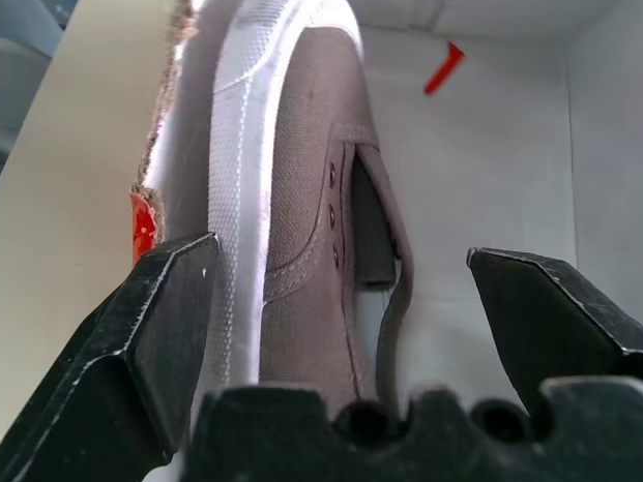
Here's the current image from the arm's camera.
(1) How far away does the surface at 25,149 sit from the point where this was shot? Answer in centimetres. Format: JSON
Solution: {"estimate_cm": 15.6}
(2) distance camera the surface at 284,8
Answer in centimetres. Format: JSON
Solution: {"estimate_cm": 9.7}
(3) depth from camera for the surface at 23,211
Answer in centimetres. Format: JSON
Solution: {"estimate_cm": 15.0}
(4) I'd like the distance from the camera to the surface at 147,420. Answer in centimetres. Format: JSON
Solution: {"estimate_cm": 6.3}
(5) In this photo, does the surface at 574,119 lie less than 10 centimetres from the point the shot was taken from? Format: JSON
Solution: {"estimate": false}
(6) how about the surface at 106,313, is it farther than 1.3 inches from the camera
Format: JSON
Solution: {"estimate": true}
